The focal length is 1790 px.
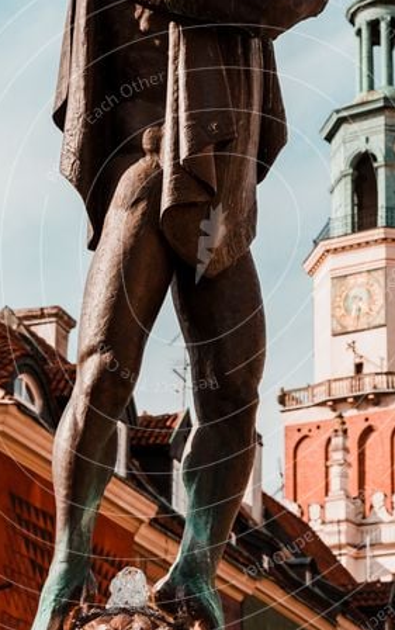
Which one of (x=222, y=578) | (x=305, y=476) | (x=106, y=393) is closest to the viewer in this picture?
(x=106, y=393)

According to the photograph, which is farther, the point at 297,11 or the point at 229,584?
the point at 229,584

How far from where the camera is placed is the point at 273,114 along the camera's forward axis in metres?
6.12

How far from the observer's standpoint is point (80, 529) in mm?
5579

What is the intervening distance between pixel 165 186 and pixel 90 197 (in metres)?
0.39

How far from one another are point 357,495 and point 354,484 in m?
1.30

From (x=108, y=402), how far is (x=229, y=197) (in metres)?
0.79

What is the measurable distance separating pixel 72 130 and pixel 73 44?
0.30 m

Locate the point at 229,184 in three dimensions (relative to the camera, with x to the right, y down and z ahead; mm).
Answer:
(106, -428, 5864)

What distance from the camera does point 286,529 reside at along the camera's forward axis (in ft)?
120

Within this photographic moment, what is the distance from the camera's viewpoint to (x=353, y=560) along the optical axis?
7322 cm

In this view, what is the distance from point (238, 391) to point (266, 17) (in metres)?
1.23

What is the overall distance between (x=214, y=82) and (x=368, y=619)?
99.7ft

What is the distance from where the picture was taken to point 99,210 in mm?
5997

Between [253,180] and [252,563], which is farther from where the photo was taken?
[252,563]

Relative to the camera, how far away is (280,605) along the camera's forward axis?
29.4 m

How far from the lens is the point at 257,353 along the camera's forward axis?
5924 millimetres

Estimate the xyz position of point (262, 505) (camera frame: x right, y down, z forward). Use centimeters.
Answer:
(127, 374, 3510)

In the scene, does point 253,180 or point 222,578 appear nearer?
point 253,180

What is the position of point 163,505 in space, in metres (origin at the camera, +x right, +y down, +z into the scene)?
(-0.45, 2.55, 23.93)

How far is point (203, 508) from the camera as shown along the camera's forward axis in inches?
228

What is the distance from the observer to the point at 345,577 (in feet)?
135

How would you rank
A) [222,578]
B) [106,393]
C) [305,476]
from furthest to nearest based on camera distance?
[305,476]
[222,578]
[106,393]
